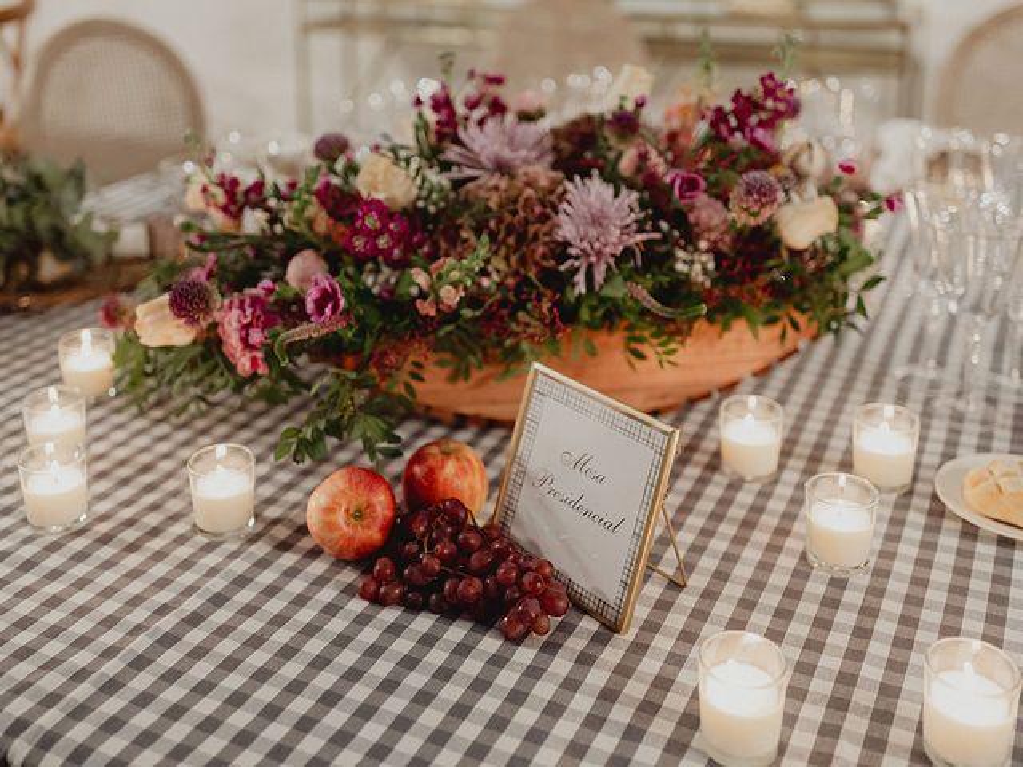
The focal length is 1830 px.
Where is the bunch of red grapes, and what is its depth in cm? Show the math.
Position in the image: (465, 572)
Edges: (387, 548), (568, 604)
Size in pixels = √((568 − 387)² + (604 − 548)²) = 189 px
Physical size ≈ 13.7 cm
Depth = focal length × physical size / size in pixels = 1830 × 13.7 / 189 = 132.7 cm
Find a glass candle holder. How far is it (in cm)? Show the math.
Position in the image: (839, 521)
Edges: (839, 472), (839, 574)
Size in pixels = 574 − 472 = 102 px
Physical size ≈ 7.8 cm
Depth = focal length × physical size / size in pixels = 1830 × 7.8 / 102 = 139.9 cm
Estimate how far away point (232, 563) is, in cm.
140.5
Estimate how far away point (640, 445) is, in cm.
130.7
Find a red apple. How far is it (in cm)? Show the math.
Position in the image: (352, 513)
Edges: (326, 552), (376, 473)
Size in pixels = √((376 − 326)² + (552 − 473)²) = 93 px
Physical size ≈ 7.0 cm
Depth = focal length × physical size / size in pixels = 1830 × 7.0 / 93 = 137.7 cm
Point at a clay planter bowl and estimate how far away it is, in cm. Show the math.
Position in the image: (620, 376)
Edges: (419, 401), (812, 334)
Size in pixels = √((812 − 419)² + (401 − 334)²) = 399 px
Physical size ≈ 35.2 cm
Depth = focal length × physical size / size in pixels = 1830 × 35.2 / 399 = 161.4 cm
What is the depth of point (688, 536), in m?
1.441
